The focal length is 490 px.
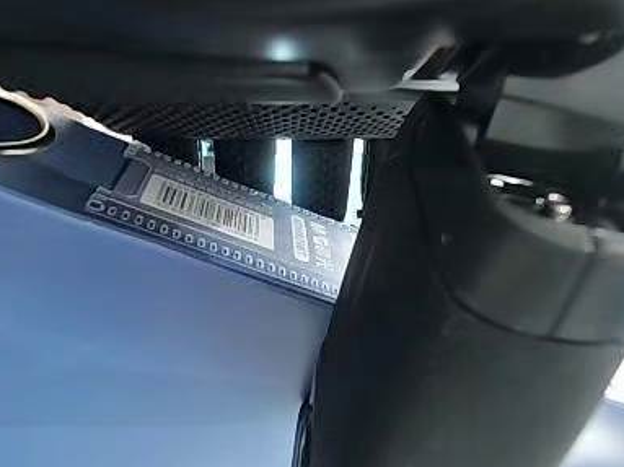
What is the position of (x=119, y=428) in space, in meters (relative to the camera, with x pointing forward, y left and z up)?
(0.117, 0.046, -0.047)

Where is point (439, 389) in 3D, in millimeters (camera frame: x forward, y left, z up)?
(72, -18, -22)

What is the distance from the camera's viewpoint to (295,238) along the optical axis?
0.343ft

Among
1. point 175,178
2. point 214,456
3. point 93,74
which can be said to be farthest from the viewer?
point 214,456

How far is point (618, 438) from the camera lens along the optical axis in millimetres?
132

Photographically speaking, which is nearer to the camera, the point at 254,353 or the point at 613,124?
the point at 613,124

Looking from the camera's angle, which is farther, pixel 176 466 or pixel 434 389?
pixel 176 466

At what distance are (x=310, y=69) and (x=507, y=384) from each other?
0.165 feet

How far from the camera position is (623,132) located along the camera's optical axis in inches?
2.55

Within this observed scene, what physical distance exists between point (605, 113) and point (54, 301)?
9.5cm

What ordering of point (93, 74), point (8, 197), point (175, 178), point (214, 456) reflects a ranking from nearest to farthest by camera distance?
1. point (93, 74)
2. point (8, 197)
3. point (175, 178)
4. point (214, 456)

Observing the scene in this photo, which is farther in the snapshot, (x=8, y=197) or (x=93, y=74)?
(x=8, y=197)

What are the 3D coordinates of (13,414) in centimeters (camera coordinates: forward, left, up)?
(10.9, 6.7, -4.0)

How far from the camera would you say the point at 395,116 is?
0.089 meters

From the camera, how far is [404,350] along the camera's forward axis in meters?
0.071

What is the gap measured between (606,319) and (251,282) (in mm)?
55

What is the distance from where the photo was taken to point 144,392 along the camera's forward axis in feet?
0.357

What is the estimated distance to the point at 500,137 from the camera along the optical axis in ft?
0.208

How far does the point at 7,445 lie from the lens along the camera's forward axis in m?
0.116

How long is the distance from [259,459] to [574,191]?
0.327ft

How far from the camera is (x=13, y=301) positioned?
3.66 inches

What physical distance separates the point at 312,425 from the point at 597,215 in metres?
0.063
